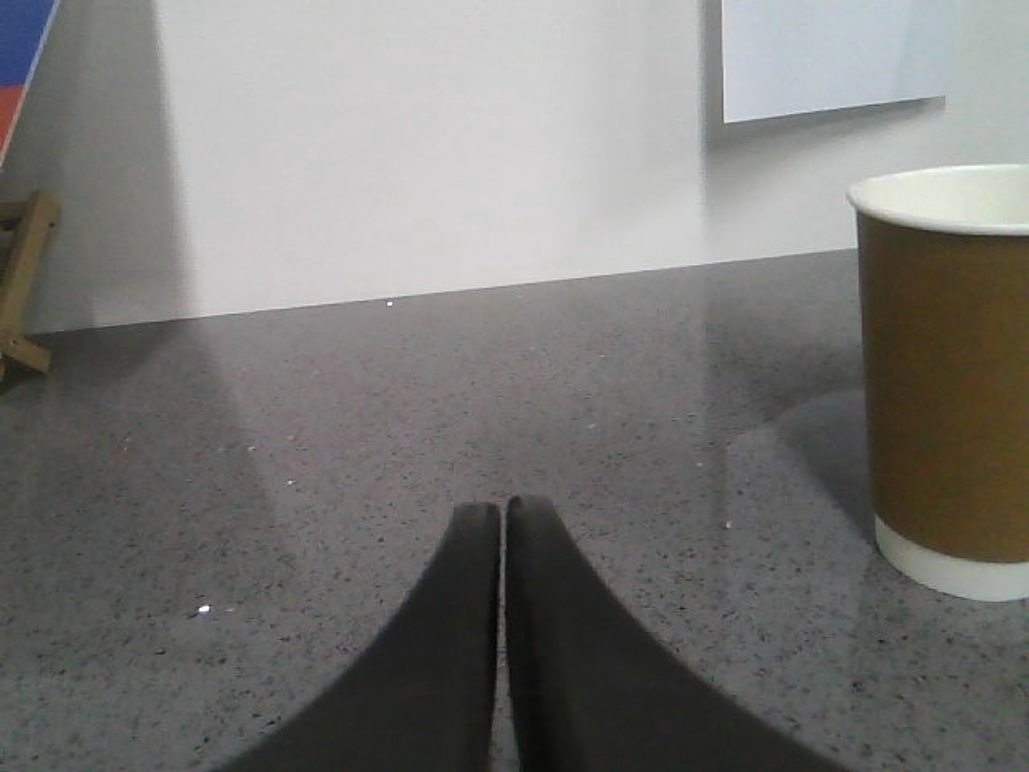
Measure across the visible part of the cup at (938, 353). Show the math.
Actual size ≈ 14.6 cm
Opposite edges: (938, 168), (938, 591)
Size in pixels = 591 - 168 = 423 px
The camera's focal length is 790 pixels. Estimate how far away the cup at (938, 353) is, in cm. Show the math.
Distance from the camera = focal length · actual size / size in pixels = 790 · 14.6 / 423 = 27.3 cm
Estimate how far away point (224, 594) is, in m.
0.28
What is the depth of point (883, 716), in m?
0.21
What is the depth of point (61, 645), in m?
0.26
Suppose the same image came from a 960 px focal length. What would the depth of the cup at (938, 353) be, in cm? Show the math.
Distance from the camera = focal length · actual size / size in pixels = 960 · 14.6 / 423 = 33.1 cm
